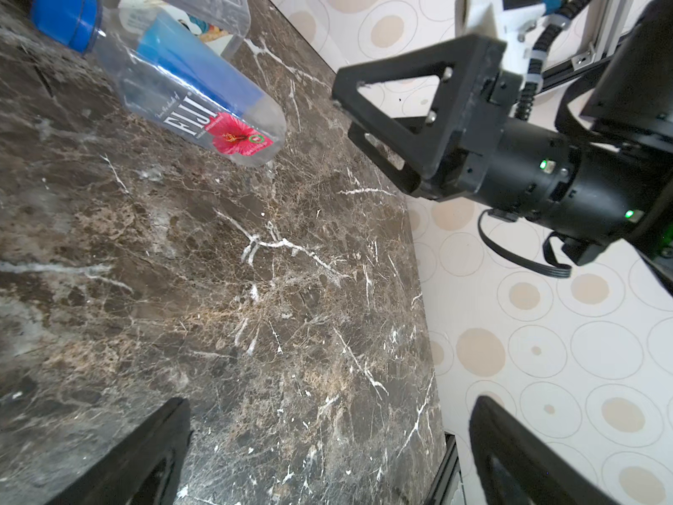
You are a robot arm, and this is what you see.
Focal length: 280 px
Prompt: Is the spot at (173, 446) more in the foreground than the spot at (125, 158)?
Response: yes

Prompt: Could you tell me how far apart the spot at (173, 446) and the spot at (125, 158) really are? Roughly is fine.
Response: 18 centimeters

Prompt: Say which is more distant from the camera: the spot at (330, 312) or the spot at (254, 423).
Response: the spot at (330, 312)

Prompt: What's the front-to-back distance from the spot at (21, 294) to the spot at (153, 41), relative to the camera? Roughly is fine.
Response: 4 centimeters

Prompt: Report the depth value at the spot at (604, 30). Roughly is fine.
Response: 52 centimeters

